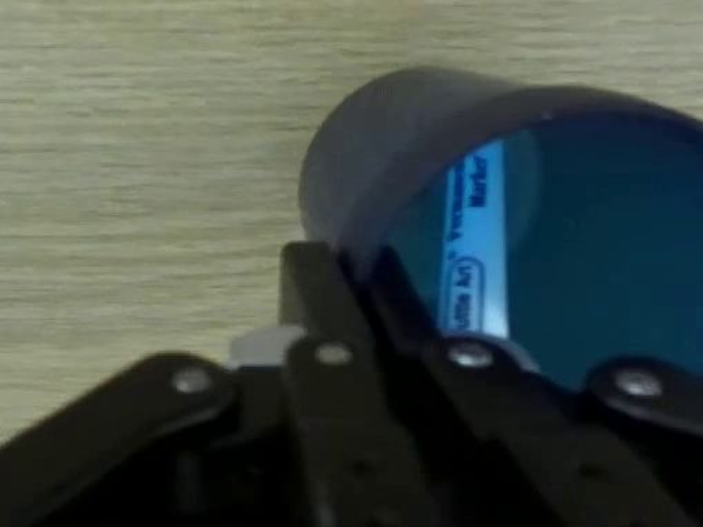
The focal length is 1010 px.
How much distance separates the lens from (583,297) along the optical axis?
214 millimetres

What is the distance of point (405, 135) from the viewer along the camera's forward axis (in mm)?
174

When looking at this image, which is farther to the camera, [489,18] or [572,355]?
[489,18]

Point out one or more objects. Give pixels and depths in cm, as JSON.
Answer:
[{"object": "marker", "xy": [471, 242], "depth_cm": 19.2}]

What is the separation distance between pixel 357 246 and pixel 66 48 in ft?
0.39

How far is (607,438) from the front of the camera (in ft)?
0.36

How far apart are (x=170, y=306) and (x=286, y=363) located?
0.533ft

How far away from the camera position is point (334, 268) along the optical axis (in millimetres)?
160

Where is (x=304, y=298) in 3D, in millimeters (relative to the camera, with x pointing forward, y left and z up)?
(150, 7, -5)

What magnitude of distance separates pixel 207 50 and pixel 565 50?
90 millimetres

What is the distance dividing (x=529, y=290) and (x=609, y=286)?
17mm

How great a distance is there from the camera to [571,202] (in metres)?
0.21

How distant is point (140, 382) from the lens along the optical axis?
118mm

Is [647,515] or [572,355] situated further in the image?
[572,355]

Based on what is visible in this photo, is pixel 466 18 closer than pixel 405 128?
No

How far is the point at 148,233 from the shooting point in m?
0.27

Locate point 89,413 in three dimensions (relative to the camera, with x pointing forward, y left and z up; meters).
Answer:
(0.111, 0.029, -0.017)

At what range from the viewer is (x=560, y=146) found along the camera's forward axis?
0.705 feet
